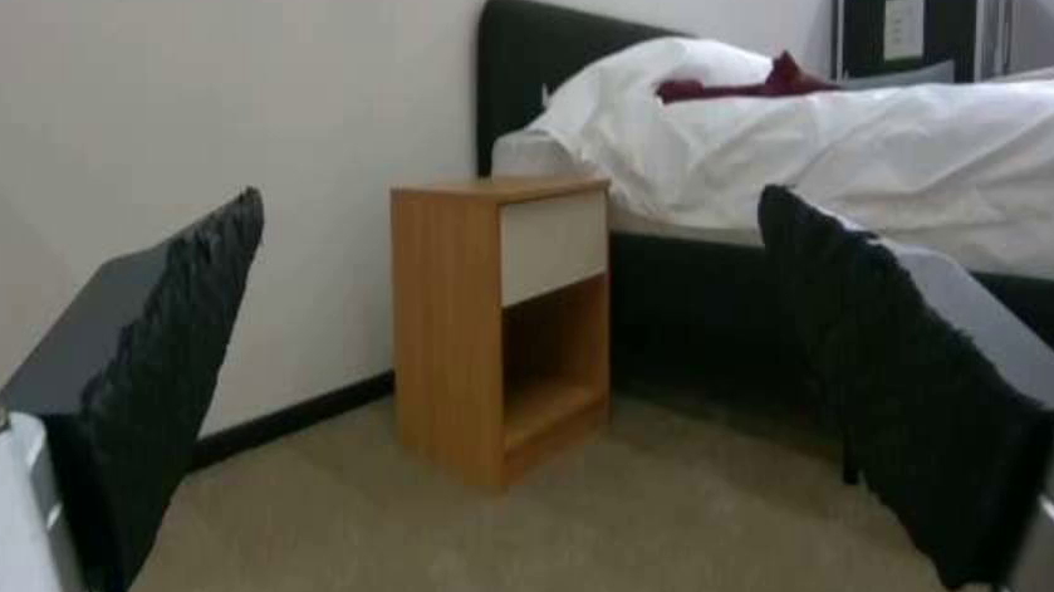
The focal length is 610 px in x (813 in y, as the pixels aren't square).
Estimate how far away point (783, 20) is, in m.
3.375
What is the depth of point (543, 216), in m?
1.199
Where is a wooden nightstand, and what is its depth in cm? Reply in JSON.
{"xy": [499, 259], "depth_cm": 110.8}
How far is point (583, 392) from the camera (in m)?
1.380
